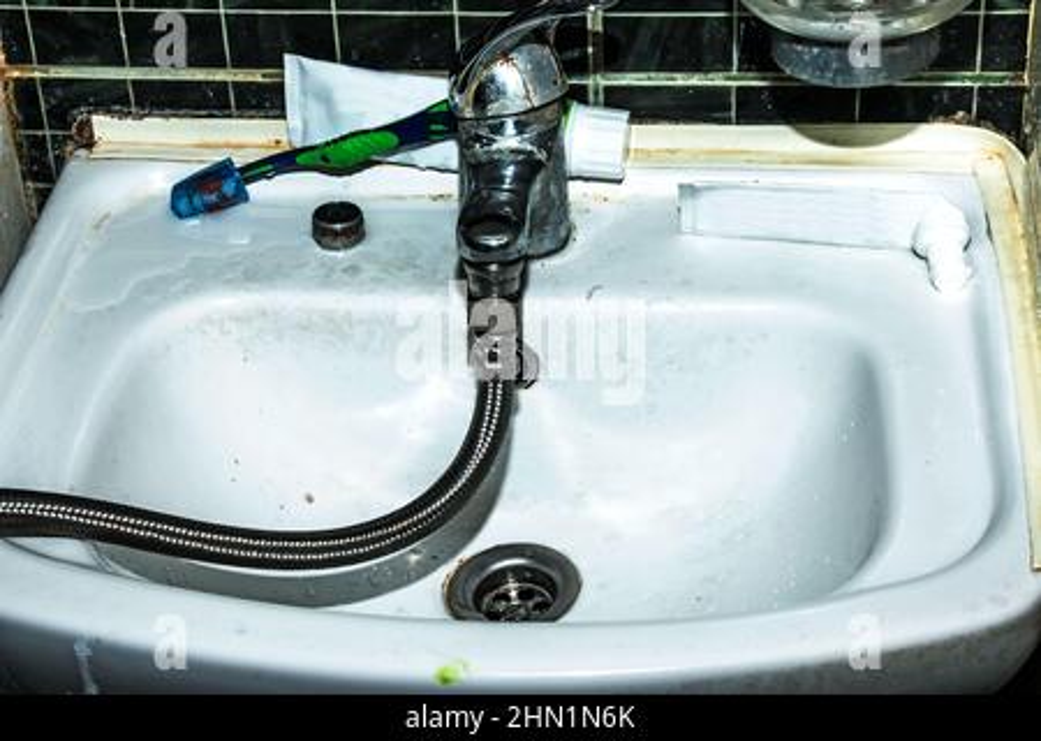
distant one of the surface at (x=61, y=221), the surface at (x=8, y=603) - The surface at (x=61, y=221)
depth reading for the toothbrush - 1.35 m
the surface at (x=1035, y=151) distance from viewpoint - 1.32 m
